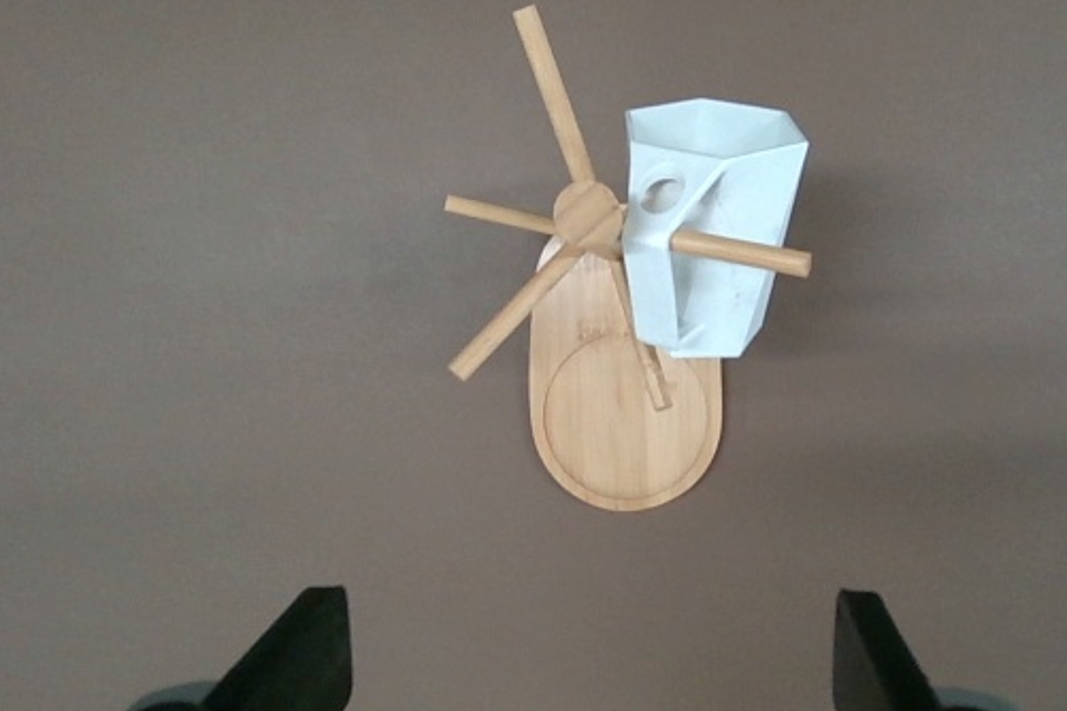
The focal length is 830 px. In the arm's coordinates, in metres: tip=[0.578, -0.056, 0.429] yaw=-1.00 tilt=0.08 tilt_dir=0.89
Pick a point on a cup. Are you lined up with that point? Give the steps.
Cup: at (740, 303)
Going straight down, the gripper lands at: (646, 408)
Offset right in the image ≈ 0.047 m
Offset up in the image ≈ 0.070 m
Image right, in the arm's axes = (cos(yaw), sin(yaw)) = (cos(-1.00), sin(-1.00)) = (0.540, -0.841)
Image up, in the arm's axes = (-sin(yaw), cos(yaw)) = (0.841, 0.540)
Move = offset right × image right + offset up × image up = 0.047 × (0.540, -0.841) + 0.070 × (0.841, 0.540) = (0.084, -0.002) m
Goal = tip + move = (0.578, -0.056) + (0.084, -0.002) = (0.662, -0.058) m
Distance to move = √(0.084² + (-0.002)²) = 0.084 m
Lined up (within 0.02 m)? 0.084 ≥ 0.02, so no
